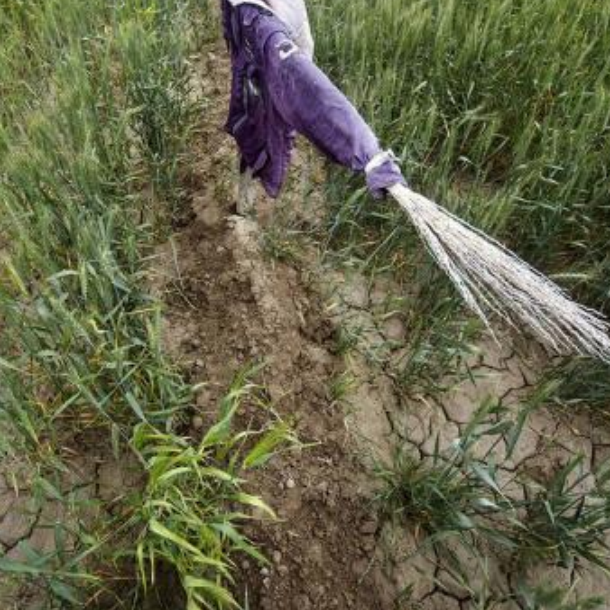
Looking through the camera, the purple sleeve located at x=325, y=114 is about 143.6 centimeters away.
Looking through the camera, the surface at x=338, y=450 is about 197.4 centimeters away.
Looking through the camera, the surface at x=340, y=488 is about 188.6 centimeters away.
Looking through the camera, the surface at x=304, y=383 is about 212.4 centimeters away.
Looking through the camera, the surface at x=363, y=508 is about 185.5 centimeters away.
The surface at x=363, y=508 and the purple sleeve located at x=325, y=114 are 125.0 centimeters apart.
